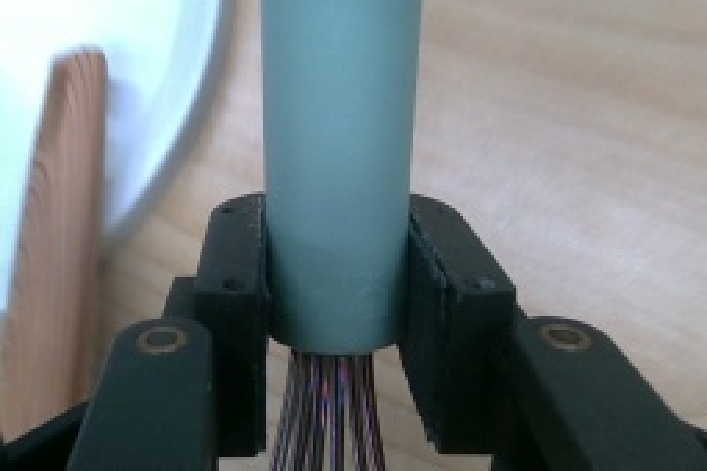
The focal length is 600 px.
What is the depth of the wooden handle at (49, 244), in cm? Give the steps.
Physical size ≈ 1.9 cm
Endpoints: (20, 240), (99, 251)
Size in pixels = √((99 − 20)² + (251 − 240)²) = 80 px
Depth = focal length × physical size / size in pixels = 600 × 1.9 / 80 = 14.2 cm
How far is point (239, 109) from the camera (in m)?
0.173
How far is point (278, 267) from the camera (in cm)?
9.2
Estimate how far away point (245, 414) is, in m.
0.080
